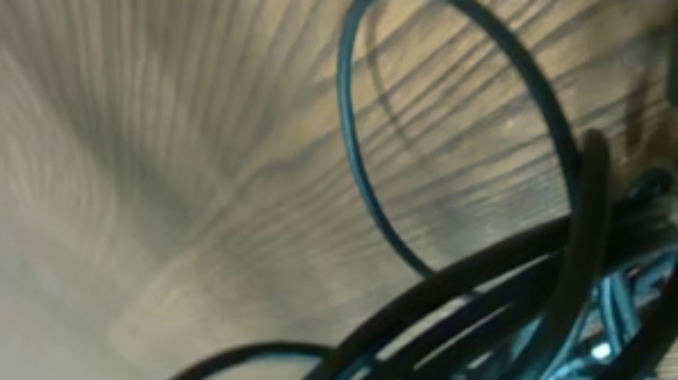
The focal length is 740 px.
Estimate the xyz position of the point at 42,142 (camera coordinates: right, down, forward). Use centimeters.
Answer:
(-16.4, -2.7, 43.7)

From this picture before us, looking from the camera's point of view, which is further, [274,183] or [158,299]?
[158,299]

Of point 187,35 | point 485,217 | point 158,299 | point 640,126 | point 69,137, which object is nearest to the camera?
point 640,126

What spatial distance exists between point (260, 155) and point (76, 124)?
0.14 m

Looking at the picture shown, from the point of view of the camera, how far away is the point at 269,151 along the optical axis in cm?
26.7

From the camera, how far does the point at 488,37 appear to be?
0.525 ft

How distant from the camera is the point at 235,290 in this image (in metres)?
0.42

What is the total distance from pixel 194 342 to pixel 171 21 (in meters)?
0.40

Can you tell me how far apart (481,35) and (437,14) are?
0.01 m

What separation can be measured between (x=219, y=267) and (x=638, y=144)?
0.939 feet

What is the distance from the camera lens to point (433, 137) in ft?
0.66

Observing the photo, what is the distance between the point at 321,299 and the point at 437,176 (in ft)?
0.48

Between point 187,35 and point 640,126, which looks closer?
point 640,126

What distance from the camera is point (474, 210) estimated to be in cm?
21.4

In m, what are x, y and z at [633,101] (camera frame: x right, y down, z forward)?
(0.061, -0.018, 0.147)

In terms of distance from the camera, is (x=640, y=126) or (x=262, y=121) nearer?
(x=640, y=126)

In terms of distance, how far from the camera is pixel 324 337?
39.0 cm

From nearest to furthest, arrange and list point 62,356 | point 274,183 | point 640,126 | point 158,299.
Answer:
1. point 640,126
2. point 274,183
3. point 158,299
4. point 62,356

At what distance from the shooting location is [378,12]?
17.7cm

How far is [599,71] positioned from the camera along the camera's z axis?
14.7cm

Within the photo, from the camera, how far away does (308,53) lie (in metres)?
0.21

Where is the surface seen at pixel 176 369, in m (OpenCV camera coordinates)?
(-0.153, 0.173, 0.739)

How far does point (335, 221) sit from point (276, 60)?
3.03 inches
